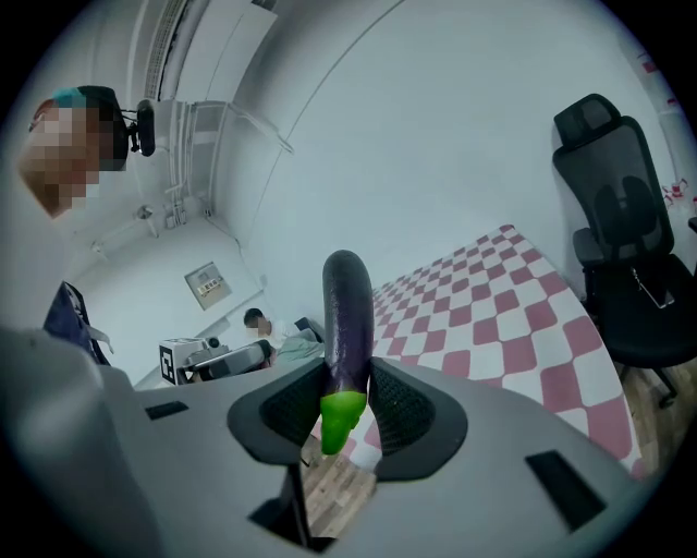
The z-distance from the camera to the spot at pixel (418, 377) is 0.07 meters.
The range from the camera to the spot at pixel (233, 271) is 2.34 meters.
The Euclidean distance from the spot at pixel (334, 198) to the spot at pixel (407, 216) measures 0.68 meters.
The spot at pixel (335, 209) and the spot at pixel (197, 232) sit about 2.47 meters from each other.
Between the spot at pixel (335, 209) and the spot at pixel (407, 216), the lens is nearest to the spot at pixel (407, 216).
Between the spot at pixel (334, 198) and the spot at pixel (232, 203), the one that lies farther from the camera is the spot at pixel (232, 203).
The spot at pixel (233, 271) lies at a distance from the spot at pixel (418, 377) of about 2.95 meters.
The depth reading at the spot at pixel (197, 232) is 2.10 meters.
